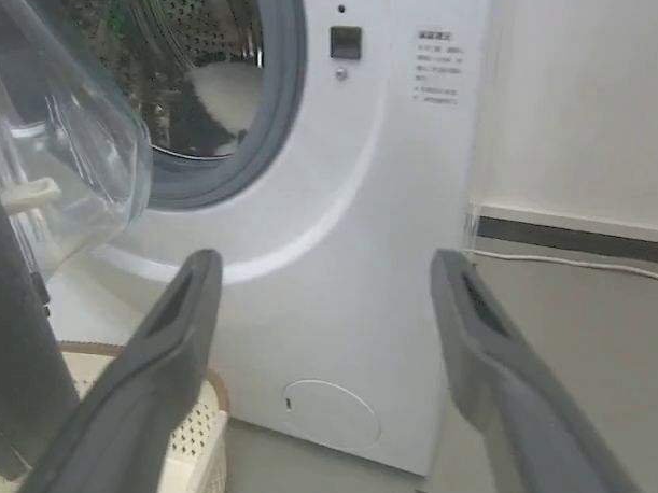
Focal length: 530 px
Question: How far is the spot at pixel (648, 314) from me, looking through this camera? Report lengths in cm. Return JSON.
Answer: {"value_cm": 83.0}

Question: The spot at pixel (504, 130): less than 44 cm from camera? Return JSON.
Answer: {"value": false}

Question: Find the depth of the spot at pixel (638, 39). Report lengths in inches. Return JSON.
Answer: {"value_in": 29.4}

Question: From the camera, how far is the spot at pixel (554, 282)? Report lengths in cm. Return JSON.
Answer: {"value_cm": 90.1}

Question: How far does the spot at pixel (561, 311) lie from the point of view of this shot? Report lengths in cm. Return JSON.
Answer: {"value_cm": 84.3}

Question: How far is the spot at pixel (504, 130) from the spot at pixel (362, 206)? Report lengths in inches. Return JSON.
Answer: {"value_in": 22.3}

